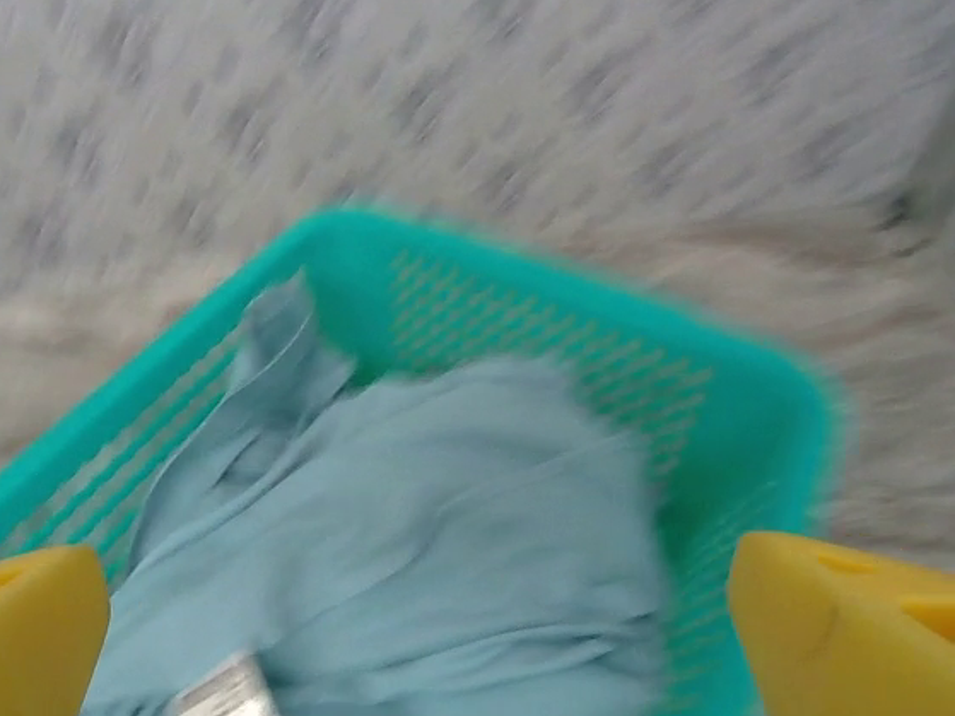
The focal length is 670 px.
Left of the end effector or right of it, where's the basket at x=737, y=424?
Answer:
right
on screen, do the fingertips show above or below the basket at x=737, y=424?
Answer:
below
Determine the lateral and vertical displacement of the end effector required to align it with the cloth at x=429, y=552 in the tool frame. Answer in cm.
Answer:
right by 0.7 cm / down by 12.9 cm
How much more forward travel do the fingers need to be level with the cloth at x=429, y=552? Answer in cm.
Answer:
13.5 cm
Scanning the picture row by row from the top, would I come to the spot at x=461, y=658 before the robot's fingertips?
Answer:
no
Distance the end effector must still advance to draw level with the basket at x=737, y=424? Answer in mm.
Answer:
157 mm
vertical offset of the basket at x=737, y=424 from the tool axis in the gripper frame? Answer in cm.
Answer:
down by 8.3 cm
